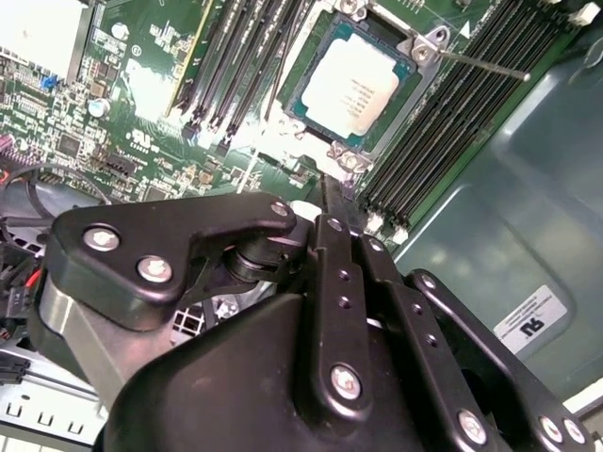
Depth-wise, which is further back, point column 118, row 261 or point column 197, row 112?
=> point column 197, row 112
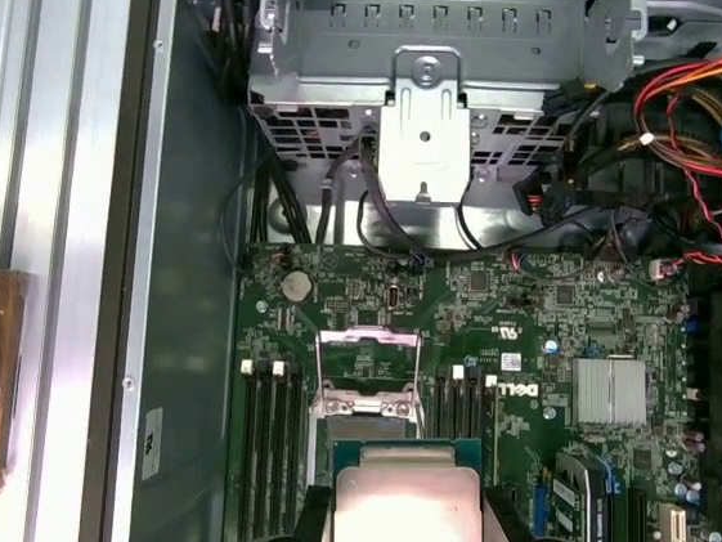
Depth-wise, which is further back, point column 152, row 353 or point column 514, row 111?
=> point column 514, row 111
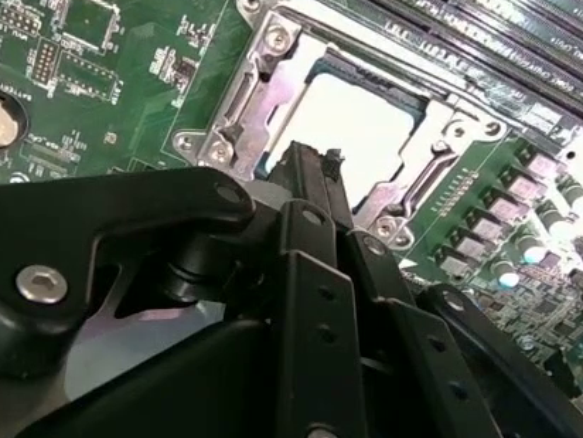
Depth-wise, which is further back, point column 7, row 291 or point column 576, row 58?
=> point column 576, row 58
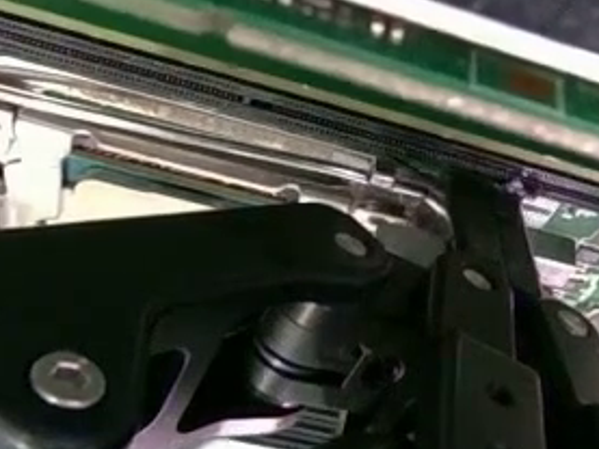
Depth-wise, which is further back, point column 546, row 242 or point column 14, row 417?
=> point column 546, row 242
